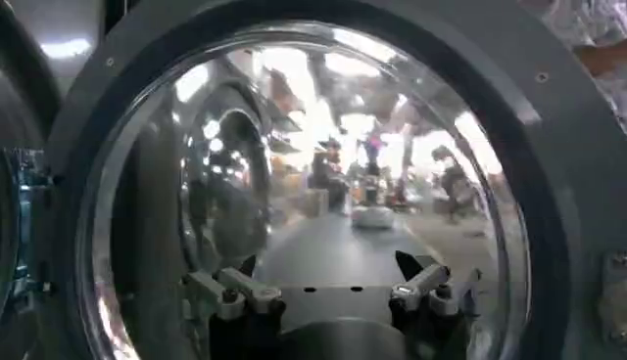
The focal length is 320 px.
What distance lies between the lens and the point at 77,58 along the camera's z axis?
377 mm

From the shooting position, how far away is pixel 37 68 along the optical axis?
13.17 inches

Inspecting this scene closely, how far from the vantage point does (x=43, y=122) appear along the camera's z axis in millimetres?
352

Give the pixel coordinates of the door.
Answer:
(563, 197)

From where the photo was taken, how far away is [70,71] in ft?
1.200

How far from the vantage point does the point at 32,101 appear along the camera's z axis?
0.340m

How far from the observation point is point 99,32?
407 mm

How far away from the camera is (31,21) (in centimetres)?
32.8
